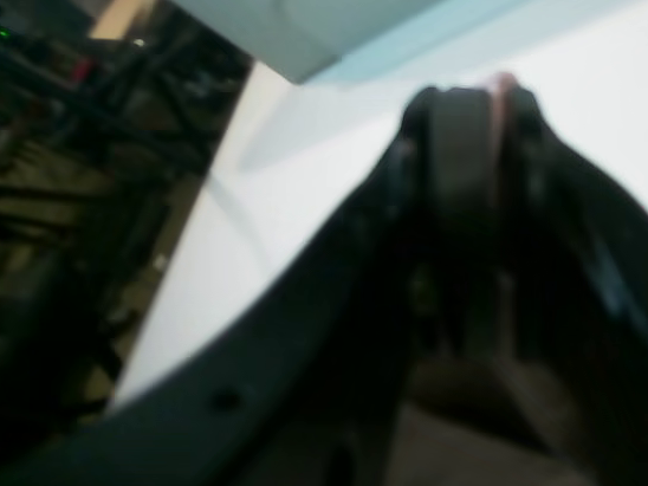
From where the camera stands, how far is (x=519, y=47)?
19.62 inches

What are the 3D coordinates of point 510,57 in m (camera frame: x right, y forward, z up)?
(0.150, 0.503, 0.151)

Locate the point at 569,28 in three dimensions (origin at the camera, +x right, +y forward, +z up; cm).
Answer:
(18.6, 46.2, 16.5)

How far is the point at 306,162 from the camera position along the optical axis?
70.3cm

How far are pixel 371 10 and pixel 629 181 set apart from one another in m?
0.40

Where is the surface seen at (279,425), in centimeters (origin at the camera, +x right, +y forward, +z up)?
(-0.3, 6.3, -1.6)

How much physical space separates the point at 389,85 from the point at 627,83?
0.29m

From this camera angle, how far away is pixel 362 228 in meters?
0.09

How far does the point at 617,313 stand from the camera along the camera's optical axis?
0.07m

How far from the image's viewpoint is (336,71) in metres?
0.75

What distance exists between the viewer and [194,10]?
74.4cm

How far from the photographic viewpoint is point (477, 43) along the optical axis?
55.1cm

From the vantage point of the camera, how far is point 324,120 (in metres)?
0.72

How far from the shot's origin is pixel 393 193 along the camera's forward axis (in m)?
0.09
